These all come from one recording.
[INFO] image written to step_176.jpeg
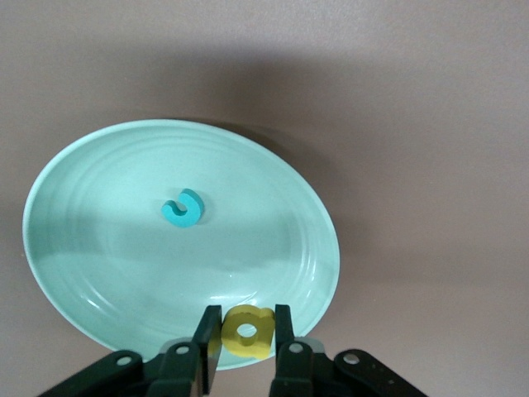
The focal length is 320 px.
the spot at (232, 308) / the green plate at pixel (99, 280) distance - 13 centimeters
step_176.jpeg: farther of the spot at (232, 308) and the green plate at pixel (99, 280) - the green plate at pixel (99, 280)
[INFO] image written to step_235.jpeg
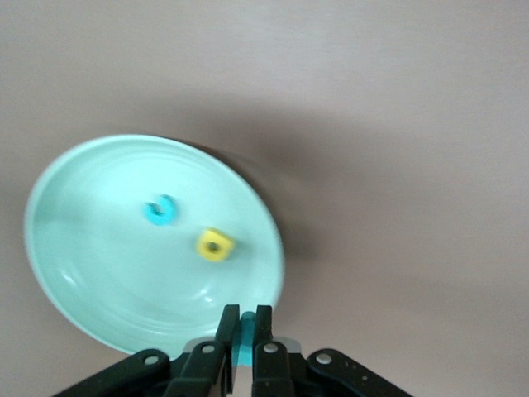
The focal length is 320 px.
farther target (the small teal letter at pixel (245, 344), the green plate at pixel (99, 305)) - the green plate
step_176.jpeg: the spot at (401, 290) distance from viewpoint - 25 centimeters
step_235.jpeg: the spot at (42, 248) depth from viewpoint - 25 centimeters
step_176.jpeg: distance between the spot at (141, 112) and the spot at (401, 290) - 22 centimeters
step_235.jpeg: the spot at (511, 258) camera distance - 26 centimeters
